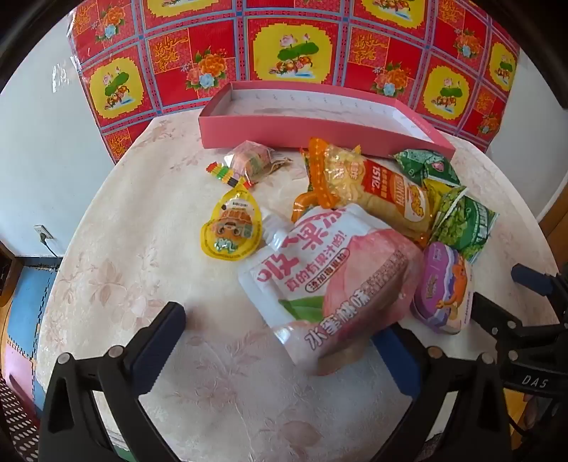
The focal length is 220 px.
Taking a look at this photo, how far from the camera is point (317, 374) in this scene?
70mm

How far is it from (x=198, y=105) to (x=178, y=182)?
201 mm

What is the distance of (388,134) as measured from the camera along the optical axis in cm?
16.4

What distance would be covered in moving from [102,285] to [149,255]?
0.144 feet

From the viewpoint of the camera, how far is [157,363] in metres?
0.073

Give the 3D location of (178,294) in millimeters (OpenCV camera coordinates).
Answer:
(-57, 31, 117)

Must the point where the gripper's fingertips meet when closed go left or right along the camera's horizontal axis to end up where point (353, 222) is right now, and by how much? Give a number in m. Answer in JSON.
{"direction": "right", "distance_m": 0.035}

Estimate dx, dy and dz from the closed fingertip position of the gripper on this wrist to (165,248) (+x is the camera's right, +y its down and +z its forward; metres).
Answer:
(-0.074, -0.031, 0.004)

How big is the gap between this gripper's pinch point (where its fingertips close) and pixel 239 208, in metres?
0.060

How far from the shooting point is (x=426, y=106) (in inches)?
10.46

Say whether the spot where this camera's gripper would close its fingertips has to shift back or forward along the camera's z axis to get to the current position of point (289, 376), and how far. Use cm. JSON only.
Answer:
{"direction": "back", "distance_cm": 3.8}

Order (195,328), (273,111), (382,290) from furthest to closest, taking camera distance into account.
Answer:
(273,111), (195,328), (382,290)

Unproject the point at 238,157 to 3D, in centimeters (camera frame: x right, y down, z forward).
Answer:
(-2.9, -6.6, 16.0)

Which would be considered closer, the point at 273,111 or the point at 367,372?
the point at 367,372

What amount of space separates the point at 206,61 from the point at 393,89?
29.7 cm

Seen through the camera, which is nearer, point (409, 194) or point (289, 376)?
point (289, 376)

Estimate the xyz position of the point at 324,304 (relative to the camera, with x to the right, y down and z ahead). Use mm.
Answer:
(18, 23, 78)

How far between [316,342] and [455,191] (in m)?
0.151

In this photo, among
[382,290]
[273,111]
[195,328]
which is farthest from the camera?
[273,111]

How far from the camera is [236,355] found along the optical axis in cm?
9.9

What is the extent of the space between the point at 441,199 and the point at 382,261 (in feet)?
0.365

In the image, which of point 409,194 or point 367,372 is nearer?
point 367,372

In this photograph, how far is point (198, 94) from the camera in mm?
266

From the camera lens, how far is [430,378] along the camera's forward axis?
0.157 ft

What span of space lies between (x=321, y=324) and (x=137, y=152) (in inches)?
10.34

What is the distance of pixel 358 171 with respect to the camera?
11.9cm

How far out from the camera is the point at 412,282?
0.080 metres
